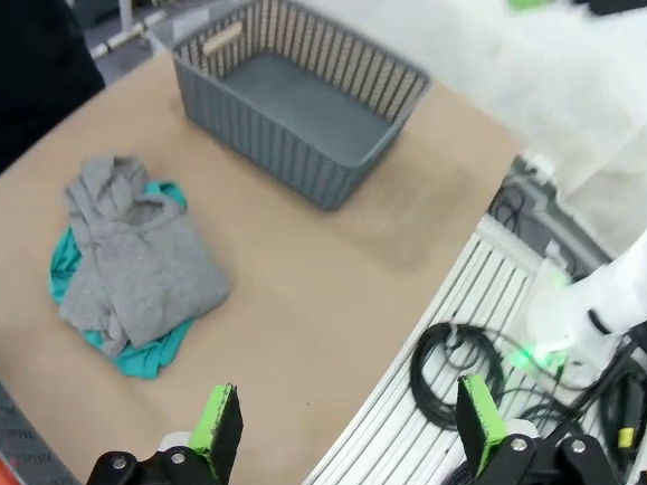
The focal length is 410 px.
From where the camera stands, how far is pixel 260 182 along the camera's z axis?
1.745ft

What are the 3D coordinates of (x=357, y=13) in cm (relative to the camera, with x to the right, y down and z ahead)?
(16.0, -111.0, 175.5)

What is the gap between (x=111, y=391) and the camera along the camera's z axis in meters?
0.39

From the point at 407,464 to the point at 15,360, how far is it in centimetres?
56.0

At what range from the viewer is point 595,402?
24.59 inches

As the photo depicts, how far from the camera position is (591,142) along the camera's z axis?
1439 mm

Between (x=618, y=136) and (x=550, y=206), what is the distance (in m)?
0.52

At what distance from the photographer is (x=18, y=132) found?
518mm

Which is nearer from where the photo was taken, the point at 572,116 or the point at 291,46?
the point at 291,46

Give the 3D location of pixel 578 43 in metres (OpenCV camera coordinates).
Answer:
(0.972, -0.756, 1.196)

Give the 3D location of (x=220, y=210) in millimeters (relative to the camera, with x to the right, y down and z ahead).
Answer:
(-131, -40, 504)

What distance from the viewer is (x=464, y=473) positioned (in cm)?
53.3

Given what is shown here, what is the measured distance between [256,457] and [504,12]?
5.451ft

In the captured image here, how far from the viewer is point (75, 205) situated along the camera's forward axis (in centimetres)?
42.4

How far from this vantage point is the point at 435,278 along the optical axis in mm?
519

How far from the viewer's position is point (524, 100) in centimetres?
153.4

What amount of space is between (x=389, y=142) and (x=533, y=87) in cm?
134.3

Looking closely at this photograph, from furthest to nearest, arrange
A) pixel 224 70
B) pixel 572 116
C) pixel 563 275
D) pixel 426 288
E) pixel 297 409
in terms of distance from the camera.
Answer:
1. pixel 572 116
2. pixel 563 275
3. pixel 224 70
4. pixel 426 288
5. pixel 297 409

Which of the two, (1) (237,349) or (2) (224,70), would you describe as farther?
(2) (224,70)

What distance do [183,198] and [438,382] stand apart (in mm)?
468

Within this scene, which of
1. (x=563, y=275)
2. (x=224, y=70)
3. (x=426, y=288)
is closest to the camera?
(x=426, y=288)

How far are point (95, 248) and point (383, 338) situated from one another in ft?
1.14

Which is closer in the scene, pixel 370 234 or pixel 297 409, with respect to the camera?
pixel 297 409
